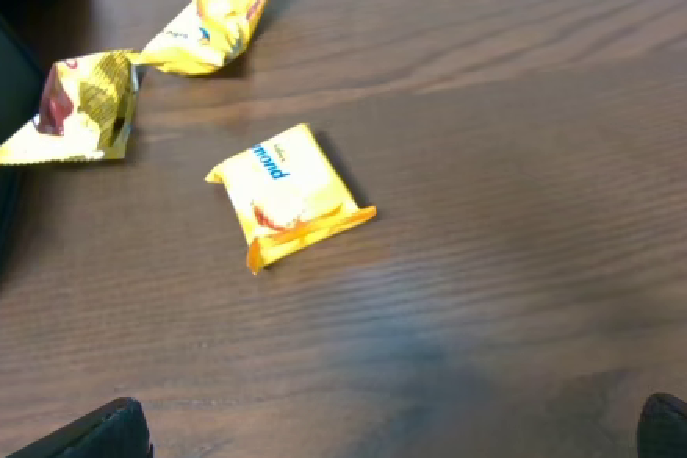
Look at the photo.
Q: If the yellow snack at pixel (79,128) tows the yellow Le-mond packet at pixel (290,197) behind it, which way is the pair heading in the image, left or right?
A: Left.
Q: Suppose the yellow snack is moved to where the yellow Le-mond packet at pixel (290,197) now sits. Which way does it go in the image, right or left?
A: Right.
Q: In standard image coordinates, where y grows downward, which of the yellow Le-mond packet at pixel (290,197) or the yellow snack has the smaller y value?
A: The yellow snack.
